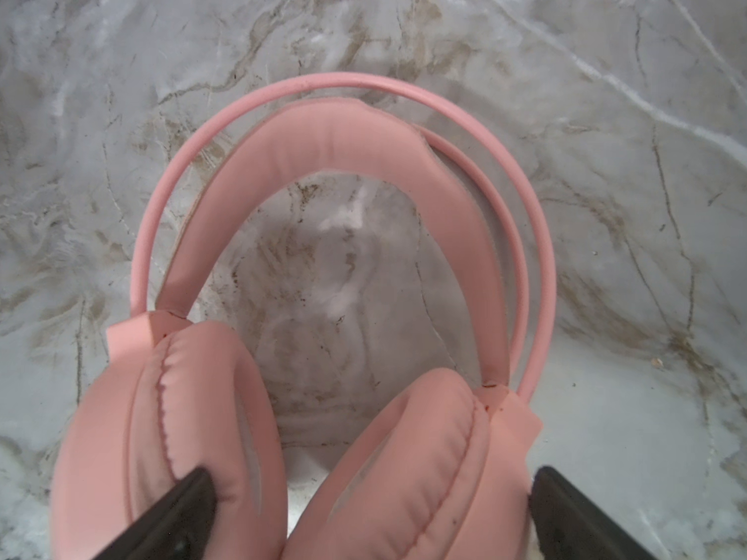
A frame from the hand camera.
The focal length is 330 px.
Measured from the gripper's fingertips, the farther of the ear cup at pixel (372, 542) and the pink headband at pixel (336, 79) is the pink headband.
In terms of distance from the viewer, the pink headband at pixel (336, 79) is, compared with the pink headset at pixel (415, 520), farther.
On the horizontal axis of the image, the gripper is positioned relative to the pink headset at pixel (415, 520) on the left.
